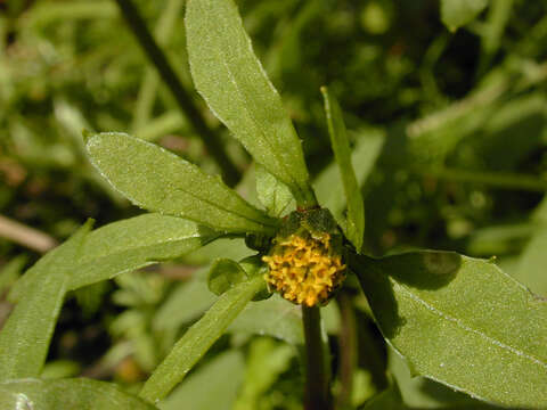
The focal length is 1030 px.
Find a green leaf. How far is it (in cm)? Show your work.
Location: (130, 248)
Edges: (11, 289), (217, 232)
Apparent size = √((217 - 11)² + (289 - 232)²) = 214 px
True size ≈ 2.9 cm
Distance from the camera = focal length · true size / apparent size = 1030 · 2.9 / 214 = 14.0 cm
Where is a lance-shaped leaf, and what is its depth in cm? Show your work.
Location: (172, 185)
Edges: (88, 144), (272, 230)
Apparent size = √((272 - 88)² + (230 - 144)²) = 203 px
True size ≈ 2.6 cm
Distance from the camera = focal length · true size / apparent size = 1030 · 2.6 / 203 = 13.2 cm
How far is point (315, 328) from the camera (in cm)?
14.5
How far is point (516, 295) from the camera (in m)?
0.130
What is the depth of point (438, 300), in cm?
13.3
